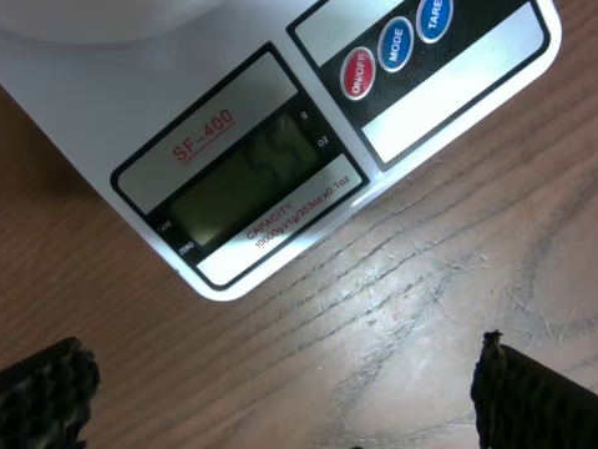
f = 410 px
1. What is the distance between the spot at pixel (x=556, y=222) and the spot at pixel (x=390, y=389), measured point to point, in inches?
3.9 in.
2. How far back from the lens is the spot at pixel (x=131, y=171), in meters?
0.130 m.
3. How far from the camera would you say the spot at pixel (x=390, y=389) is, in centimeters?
18.1 cm.
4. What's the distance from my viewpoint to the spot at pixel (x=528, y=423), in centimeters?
8.2 cm.
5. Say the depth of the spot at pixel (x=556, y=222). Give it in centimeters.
16.5 cm.
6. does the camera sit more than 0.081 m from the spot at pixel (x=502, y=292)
Yes.
